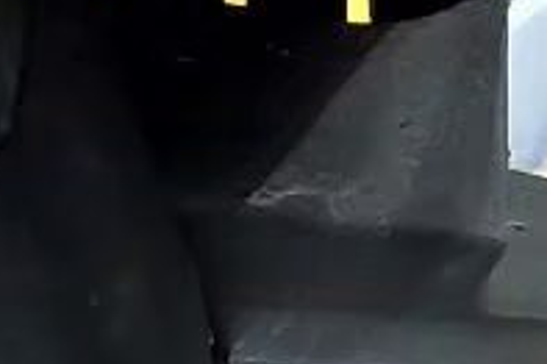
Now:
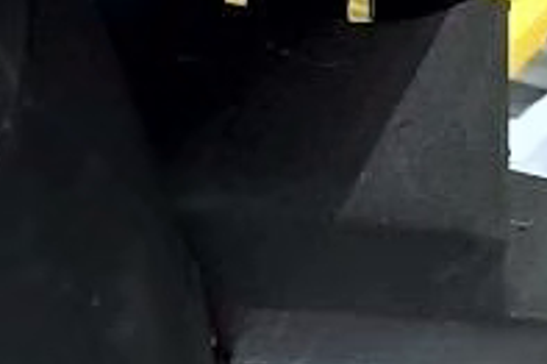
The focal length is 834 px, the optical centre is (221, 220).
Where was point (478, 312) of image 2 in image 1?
on the gripper
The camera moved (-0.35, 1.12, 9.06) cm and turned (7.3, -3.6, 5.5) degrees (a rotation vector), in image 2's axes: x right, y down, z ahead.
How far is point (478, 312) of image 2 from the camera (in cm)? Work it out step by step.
Same point in image 1: it moves with the camera, so can't triangulate
Depth ≈ 7.9 cm
